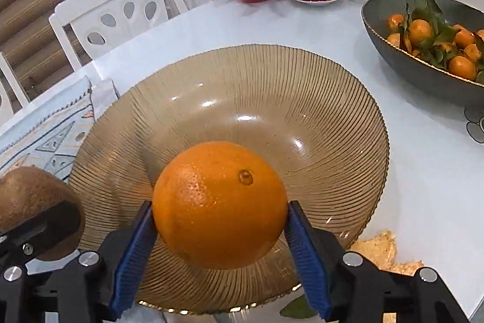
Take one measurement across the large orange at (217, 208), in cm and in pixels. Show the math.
Real size: about 5.1 cm
Opposite edges: (182, 257), (256, 155)
Size in the image = sqrt((256 - 182)^2 + (257 - 155)^2) = 126 px
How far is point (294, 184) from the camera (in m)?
0.235
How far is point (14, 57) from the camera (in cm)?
141.0
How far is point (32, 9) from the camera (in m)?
1.306
